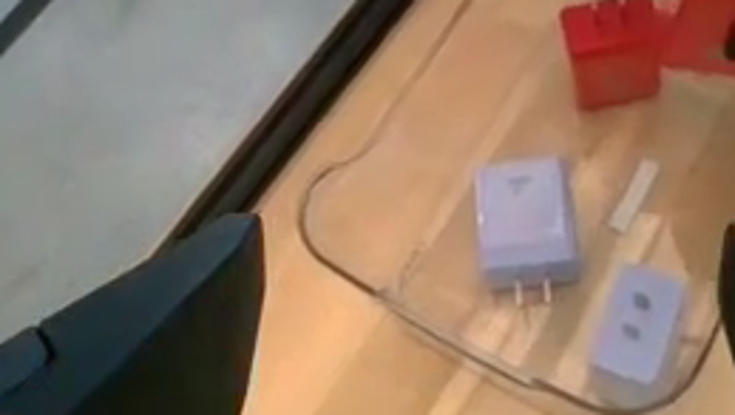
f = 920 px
**Question:** I'd like the distance from the camera to point <103, 262>.
**Answer:** 1556 mm

**Question:** Is point <26, 390> more than 40 mm from where the picture was taken? Return a boolean.
**Answer:** true

**Question:** Depth of point <285, 177> from the viewer?
**Answer:** 517 mm

**Question:** Identify the one closer to the camera: point <645, 208> or point <106, 86>.
**Answer:** point <645, 208>

